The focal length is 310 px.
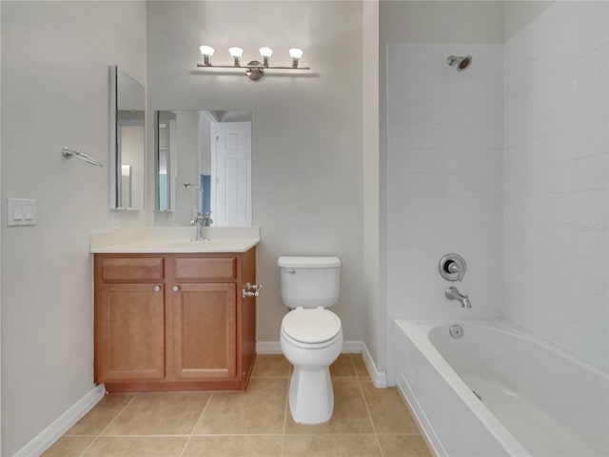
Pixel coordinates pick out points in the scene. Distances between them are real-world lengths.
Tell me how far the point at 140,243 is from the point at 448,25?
7.86 ft

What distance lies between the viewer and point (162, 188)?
7.72ft

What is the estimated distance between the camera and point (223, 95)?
234 centimetres

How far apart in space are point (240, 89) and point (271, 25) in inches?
21.6

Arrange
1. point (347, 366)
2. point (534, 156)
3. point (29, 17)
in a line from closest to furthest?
point (29, 17) < point (534, 156) < point (347, 366)

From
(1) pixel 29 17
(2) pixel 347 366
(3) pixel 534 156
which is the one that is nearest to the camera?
(1) pixel 29 17

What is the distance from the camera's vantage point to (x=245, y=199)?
233 cm

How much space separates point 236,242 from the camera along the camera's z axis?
212 centimetres

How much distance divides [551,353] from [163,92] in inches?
114

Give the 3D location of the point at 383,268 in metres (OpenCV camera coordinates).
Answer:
(0.48, 0.24, 1.87)

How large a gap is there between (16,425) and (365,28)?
116 inches

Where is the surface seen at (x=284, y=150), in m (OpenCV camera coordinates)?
(-0.16, -0.59, 2.34)

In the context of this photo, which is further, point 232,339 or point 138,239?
point 138,239

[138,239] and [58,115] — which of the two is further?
[138,239]

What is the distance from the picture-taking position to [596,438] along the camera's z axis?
1188mm

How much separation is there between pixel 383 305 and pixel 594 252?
1009mm

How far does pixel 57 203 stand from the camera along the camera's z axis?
1.47 meters

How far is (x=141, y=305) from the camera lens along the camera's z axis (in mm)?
1736

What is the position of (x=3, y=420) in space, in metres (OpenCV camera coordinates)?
(-1.16, 0.74, 1.17)

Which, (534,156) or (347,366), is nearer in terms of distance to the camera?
(534,156)

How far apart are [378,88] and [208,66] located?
129cm

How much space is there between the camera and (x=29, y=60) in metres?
1.31

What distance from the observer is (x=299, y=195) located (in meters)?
2.35
